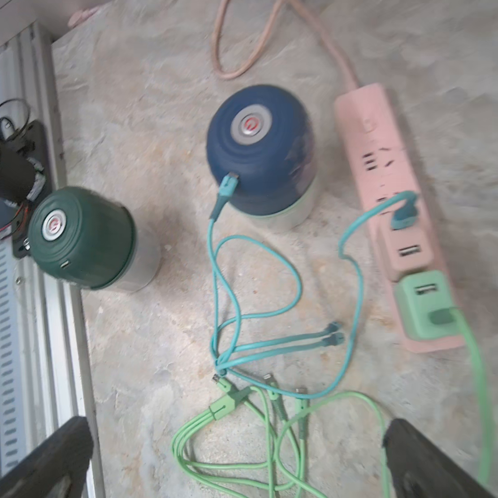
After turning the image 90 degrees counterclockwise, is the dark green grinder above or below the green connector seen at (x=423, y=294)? below
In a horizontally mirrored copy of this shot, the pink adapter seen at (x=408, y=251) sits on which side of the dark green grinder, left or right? left
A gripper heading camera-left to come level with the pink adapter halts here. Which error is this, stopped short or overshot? overshot
